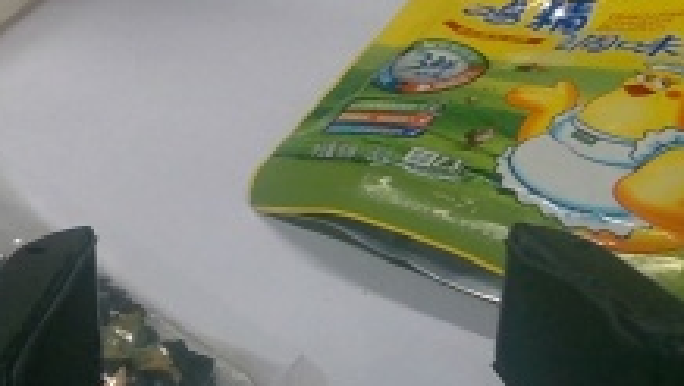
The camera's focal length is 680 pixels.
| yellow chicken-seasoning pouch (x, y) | (585, 83) |
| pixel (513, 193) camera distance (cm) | 19.7 |
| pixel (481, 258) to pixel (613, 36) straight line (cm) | 11.6 |
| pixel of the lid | No lid in view. |
